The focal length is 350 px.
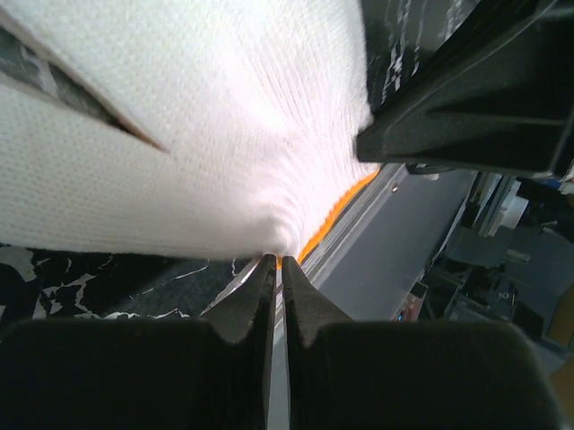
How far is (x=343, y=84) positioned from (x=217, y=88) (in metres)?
0.06

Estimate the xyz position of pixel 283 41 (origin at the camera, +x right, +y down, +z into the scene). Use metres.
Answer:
(0.001, -0.062, 0.122)

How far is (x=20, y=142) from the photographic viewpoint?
0.08 metres

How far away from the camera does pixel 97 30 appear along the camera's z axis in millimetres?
83

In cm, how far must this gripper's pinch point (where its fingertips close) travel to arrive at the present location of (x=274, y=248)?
2.1

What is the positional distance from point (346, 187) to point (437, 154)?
4.5cm

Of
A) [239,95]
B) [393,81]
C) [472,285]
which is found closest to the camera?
[239,95]

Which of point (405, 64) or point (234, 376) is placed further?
point (405, 64)

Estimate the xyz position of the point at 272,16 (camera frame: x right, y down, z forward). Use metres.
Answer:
(-0.003, -0.066, 0.115)

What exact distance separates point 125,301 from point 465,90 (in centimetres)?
15.8

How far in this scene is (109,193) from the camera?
105 millimetres

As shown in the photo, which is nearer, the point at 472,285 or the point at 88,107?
the point at 88,107

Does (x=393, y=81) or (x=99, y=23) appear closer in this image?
(x=99, y=23)

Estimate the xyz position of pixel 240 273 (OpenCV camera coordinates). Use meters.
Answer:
(-0.021, 0.030, 0.188)

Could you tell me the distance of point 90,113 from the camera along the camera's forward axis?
0.09m

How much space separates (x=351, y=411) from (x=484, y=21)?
160 mm

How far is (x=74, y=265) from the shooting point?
0.357 feet

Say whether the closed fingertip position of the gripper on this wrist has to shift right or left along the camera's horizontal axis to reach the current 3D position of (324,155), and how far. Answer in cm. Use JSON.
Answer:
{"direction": "right", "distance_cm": 2.1}

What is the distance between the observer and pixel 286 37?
12.2cm

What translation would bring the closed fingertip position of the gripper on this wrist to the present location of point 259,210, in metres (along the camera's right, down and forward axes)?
(-0.008, -0.022, 0.007)

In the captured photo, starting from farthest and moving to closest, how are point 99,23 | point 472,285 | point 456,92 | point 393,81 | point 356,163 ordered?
1. point 472,285
2. point 393,81
3. point 356,163
4. point 456,92
5. point 99,23

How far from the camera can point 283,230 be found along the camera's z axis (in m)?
0.17

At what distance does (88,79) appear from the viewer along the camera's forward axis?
86mm

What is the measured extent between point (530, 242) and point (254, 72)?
424.8 cm

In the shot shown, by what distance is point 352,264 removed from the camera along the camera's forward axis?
13.10 inches

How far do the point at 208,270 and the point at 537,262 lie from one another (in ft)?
13.91

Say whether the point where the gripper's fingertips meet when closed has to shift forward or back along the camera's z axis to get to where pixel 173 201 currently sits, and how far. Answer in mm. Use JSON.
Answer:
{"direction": "back", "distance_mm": 26}
